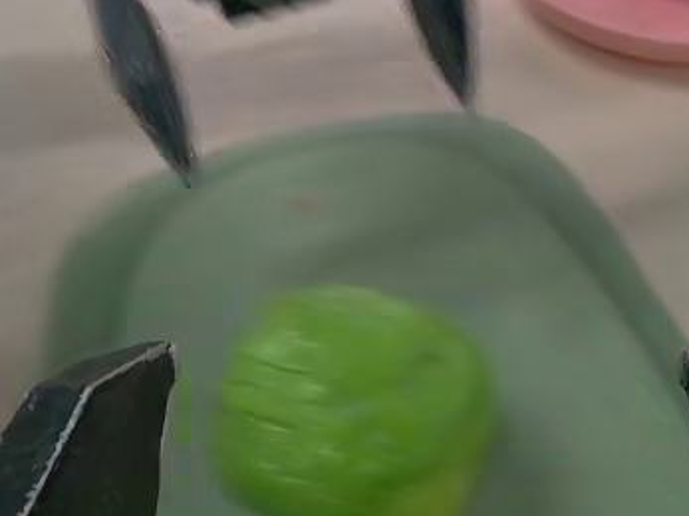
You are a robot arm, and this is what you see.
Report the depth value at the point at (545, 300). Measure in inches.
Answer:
10.4 in.
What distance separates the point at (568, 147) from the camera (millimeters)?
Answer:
319 mm.
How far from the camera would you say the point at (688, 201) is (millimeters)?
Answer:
294 mm.
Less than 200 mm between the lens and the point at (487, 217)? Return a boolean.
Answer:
False
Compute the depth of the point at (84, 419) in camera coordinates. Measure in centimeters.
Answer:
7.4 cm.
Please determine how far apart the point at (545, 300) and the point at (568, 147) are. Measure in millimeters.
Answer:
85 mm.
